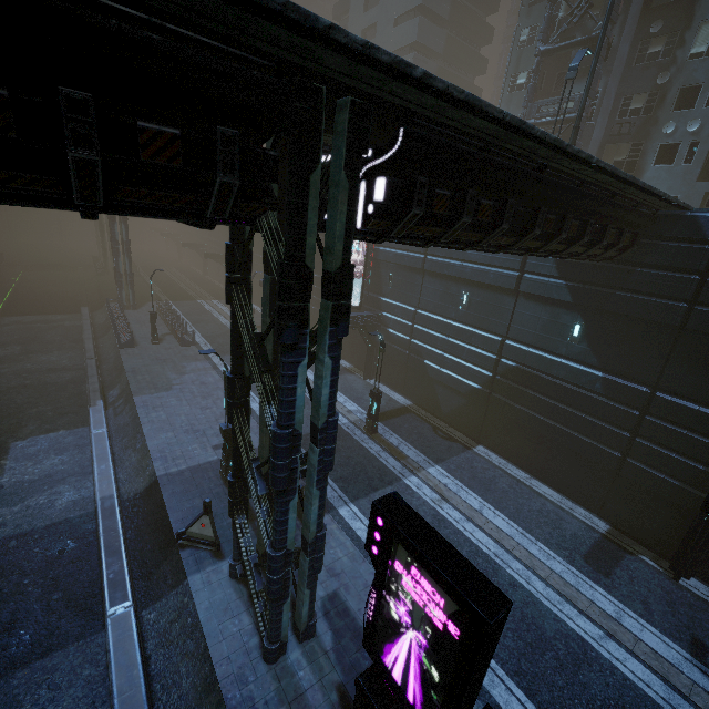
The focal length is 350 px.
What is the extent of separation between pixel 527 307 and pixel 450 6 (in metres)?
40.4

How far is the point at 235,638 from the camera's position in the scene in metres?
9.19

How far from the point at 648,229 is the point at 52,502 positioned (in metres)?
24.3

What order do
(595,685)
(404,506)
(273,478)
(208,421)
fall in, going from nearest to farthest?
(404,506), (273,478), (595,685), (208,421)

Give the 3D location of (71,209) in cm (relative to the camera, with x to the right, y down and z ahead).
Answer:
(-346, -177, 434)

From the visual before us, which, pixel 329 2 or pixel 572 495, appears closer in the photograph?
pixel 572 495

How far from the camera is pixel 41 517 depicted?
1315 cm

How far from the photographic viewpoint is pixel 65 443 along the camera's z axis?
17.1 m

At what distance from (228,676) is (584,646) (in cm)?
960

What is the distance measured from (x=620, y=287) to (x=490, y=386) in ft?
23.3

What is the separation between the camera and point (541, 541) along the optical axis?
1336 centimetres

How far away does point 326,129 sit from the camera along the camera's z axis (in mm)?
7262

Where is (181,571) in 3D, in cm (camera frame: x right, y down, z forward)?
(-535, 668, 1093)

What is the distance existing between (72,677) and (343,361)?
71.5 feet

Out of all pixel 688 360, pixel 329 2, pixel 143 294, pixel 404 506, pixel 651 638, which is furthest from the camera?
pixel 329 2

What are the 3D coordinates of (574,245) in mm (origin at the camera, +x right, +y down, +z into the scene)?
(6179, -3066, 9961)

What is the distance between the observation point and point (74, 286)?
45.6 m

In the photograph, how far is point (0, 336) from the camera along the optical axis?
2823 cm

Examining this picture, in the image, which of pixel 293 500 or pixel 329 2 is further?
pixel 329 2

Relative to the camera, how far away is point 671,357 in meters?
12.4

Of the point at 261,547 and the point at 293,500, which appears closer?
the point at 293,500

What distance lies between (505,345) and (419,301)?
247 inches

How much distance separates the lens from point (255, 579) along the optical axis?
8930mm
